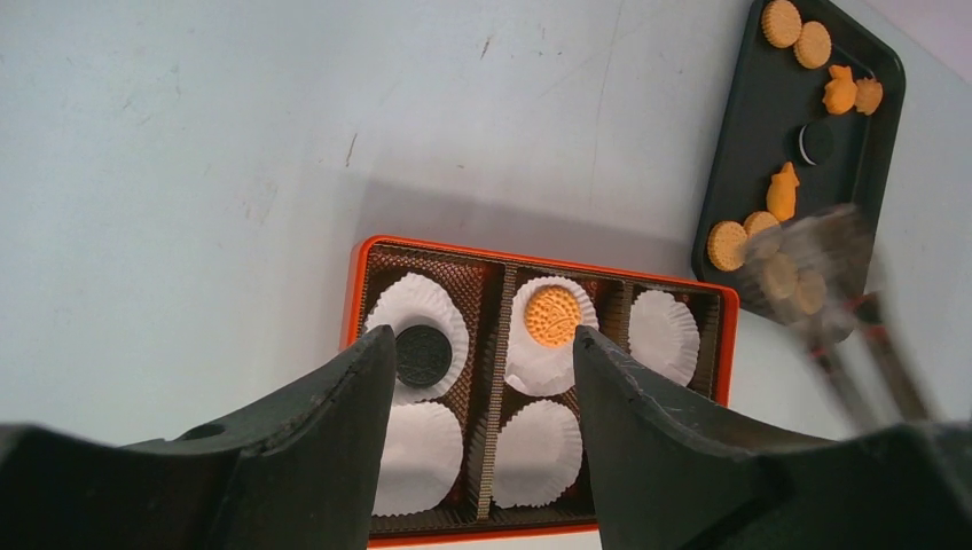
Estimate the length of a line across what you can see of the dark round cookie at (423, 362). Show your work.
True size ~ 4.6 cm
Endpoints: (423, 325), (423, 387)
Size in pixels = 387 - 325 = 62 px
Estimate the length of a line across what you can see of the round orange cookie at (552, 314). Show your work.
True size ~ 4.9 cm
Endpoints: (538, 343), (566, 289)
Size in pixels = sqrt((566 - 538)**2 + (343 - 289)**2) = 61 px
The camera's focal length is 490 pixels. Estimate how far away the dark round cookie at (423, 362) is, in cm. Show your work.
Depth = focal length * true size / size in pixels = 490 * 4.6 / 62 = 36.4 cm
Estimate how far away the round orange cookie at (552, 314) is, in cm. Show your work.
Depth = focal length * true size / size in pixels = 490 * 4.9 / 61 = 39.4 cm
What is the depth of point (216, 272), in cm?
32.6
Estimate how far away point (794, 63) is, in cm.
52.7
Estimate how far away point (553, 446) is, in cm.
40.6
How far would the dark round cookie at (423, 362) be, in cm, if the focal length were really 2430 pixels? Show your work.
Depth = focal length * true size / size in pixels = 2430 * 4.6 / 62 = 180.3 cm
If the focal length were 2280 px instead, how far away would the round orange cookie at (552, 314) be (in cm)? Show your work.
Depth = focal length * true size / size in pixels = 2280 * 4.9 / 61 = 183.1 cm
